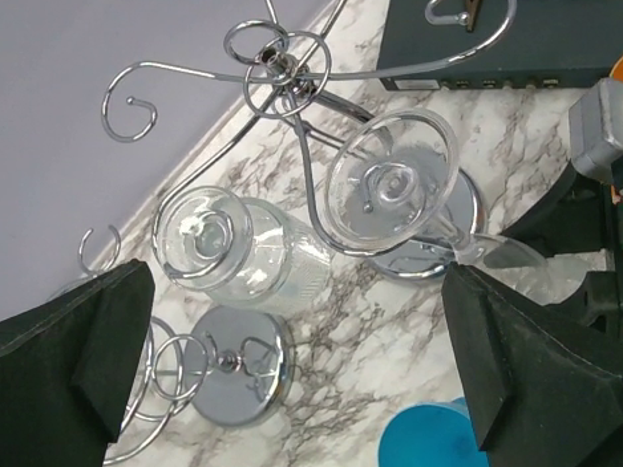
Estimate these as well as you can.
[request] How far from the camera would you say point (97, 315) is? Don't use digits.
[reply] one hundred fifteen millimetres
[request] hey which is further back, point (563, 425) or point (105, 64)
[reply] point (105, 64)
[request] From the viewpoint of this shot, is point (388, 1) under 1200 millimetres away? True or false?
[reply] true
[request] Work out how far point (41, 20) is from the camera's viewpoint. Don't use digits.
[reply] five hundred twenty millimetres
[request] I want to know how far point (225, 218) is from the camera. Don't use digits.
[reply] two hundred seventy-seven millimetres
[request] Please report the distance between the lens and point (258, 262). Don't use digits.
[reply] two hundred eighty-four millimetres
